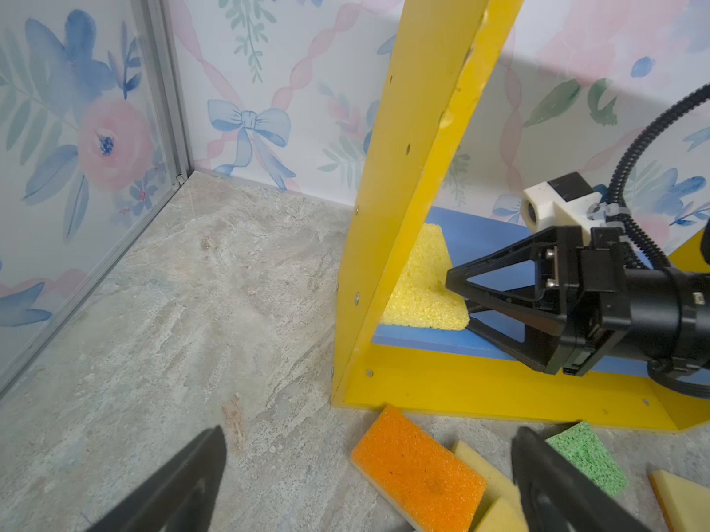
In the camera's picture, would you move the gripper up or down to point at the orange sponge seen at x=428, y=484? Answer in a sentence.
Answer: The answer is down.
Distance of the small pale sponge seen at x=423, y=303 from the gripper fingertips? Tell me briefly.
Answer: Looks like 17.0 centimeters.
How far left or right of the fingertips is the orange sponge seen at x=428, y=484? Answer in a sentence.
Answer: It comes to 6.0 centimeters to the right.
How far in front of the end effector tip, along its axis, is the orange sponge seen at x=428, y=484? Tell me briefly.
Answer: Estimated 10.4 centimeters.
